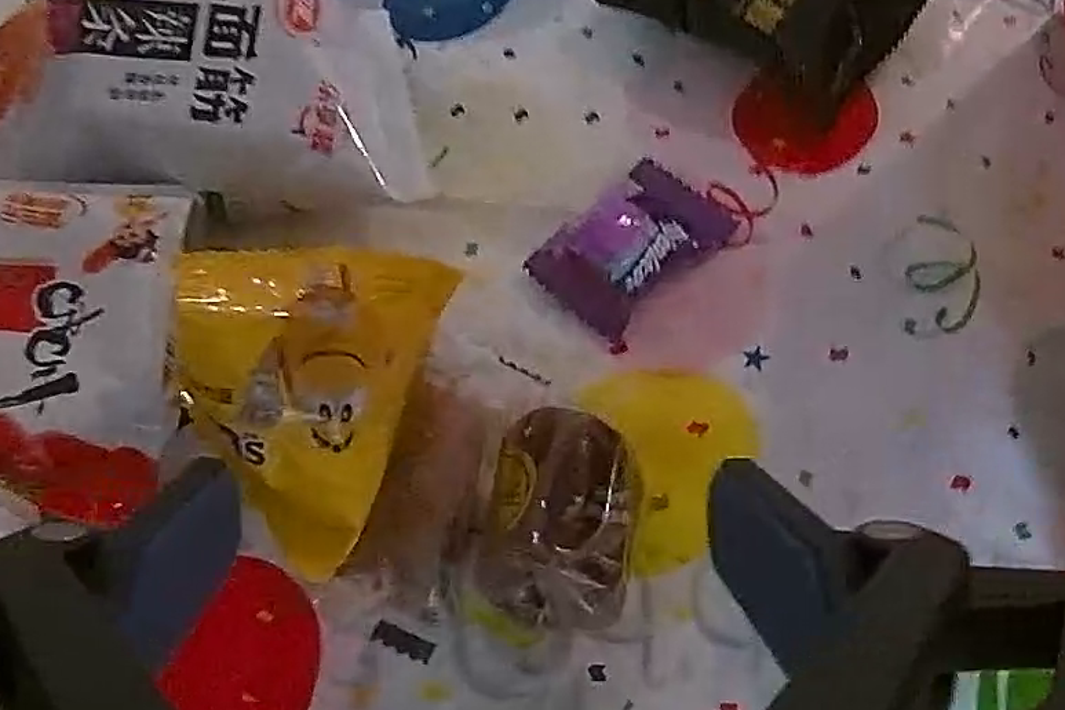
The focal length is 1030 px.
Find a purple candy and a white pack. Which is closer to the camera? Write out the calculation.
Purple candy: pixel (630, 244), depth ≈ 22.5 cm
White pack: pixel (30, 320), depth ≈ 19.9 cm
Compare the depths: 19.9 < 22.5
Answer: white pack
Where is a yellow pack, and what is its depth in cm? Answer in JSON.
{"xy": [306, 375], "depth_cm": 18.8}
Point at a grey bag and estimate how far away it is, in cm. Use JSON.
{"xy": [196, 93], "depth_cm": 23.1}
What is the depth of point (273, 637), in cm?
18.6
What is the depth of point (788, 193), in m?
0.231
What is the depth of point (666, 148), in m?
0.244
